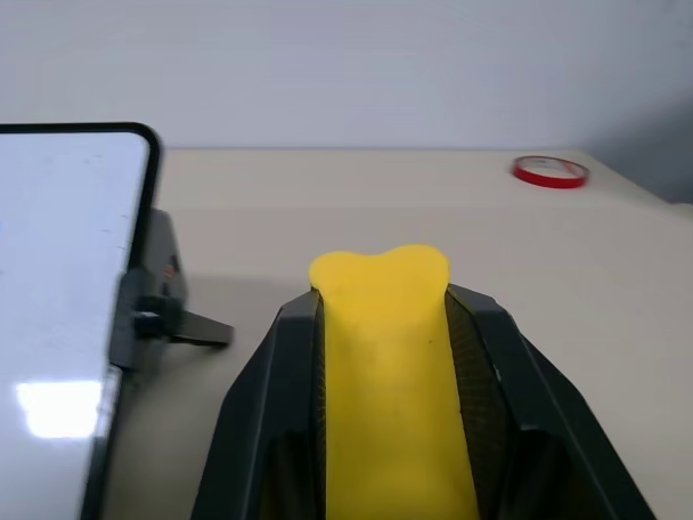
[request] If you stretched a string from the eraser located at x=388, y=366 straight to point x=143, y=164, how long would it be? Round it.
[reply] about 13 cm
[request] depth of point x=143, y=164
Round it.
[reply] about 17 cm
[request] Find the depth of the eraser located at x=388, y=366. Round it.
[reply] about 9 cm
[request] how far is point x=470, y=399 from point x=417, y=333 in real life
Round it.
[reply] about 2 cm
